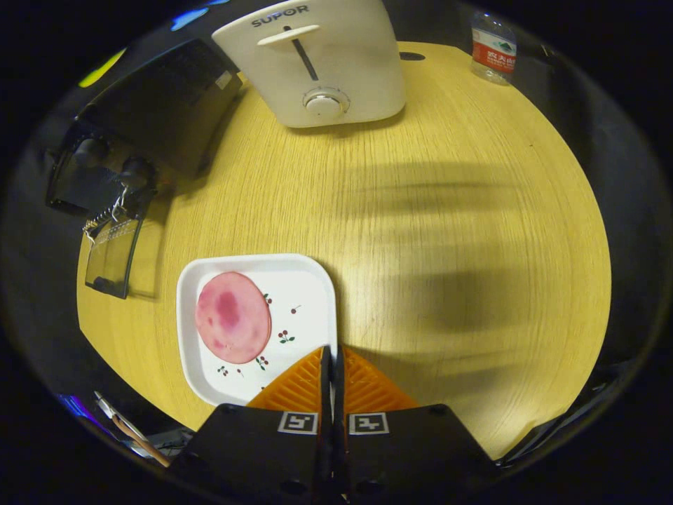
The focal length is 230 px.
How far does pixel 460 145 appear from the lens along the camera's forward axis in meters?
0.157

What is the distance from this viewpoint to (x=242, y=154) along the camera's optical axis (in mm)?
214

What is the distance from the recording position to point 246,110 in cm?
25.2

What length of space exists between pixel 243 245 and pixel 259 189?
0.061m

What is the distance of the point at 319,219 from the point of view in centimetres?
16.4

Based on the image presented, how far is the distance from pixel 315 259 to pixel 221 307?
0.298 feet

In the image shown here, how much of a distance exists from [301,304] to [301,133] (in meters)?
0.190

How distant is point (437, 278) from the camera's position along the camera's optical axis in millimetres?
133

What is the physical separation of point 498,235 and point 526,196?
58mm

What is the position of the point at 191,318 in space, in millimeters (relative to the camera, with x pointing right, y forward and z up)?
(-133, 166, -68)

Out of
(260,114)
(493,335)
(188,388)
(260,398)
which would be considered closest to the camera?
(260,398)

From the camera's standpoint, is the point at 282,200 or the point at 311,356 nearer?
the point at 311,356

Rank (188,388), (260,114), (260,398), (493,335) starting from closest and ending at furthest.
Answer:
1. (260,398)
2. (493,335)
3. (188,388)
4. (260,114)

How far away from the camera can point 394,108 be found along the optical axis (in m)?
0.164

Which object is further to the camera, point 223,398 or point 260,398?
point 223,398

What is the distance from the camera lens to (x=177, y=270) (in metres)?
0.190

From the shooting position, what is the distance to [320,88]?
5.32 inches

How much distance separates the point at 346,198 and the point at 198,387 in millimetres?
233

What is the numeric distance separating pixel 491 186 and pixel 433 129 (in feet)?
0.279

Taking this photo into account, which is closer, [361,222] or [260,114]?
[361,222]

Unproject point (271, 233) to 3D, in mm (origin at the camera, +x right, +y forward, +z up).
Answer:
(-50, 170, 17)

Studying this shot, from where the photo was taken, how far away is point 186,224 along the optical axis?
205 mm

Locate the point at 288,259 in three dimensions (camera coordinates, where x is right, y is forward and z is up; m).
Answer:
(-0.032, 0.148, -0.005)
